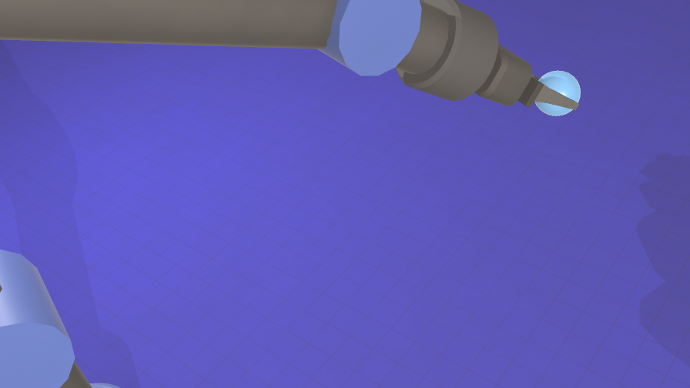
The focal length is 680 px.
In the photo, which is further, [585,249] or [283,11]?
[585,249]

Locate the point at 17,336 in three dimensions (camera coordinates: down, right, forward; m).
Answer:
(0.075, -0.174, 0.358)

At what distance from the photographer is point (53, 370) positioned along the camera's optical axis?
0.382m

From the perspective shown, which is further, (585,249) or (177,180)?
(177,180)

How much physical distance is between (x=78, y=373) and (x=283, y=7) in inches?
10.43

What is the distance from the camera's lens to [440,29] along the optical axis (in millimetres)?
479

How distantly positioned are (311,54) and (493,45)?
442mm

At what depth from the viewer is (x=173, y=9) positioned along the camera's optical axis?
353mm

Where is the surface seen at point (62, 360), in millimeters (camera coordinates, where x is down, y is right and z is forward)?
(94, -160, 383)

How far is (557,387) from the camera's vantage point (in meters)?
0.481

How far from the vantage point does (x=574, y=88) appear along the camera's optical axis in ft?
1.908

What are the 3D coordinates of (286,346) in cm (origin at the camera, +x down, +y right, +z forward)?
(12.2, -4.7, 54.1)

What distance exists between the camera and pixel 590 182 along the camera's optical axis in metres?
0.640

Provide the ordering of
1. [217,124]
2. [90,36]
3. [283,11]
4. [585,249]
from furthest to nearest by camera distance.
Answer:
[217,124], [585,249], [283,11], [90,36]

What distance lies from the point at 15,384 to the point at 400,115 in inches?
19.83

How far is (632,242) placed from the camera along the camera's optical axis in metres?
0.575

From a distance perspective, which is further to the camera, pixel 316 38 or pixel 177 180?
pixel 177 180

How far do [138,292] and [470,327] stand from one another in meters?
0.296

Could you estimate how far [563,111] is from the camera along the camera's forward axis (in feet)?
1.932

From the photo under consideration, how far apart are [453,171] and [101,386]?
379 millimetres

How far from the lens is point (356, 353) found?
0.527 m

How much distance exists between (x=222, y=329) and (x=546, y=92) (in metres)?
0.330

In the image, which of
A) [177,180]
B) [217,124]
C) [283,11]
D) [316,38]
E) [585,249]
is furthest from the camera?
[217,124]
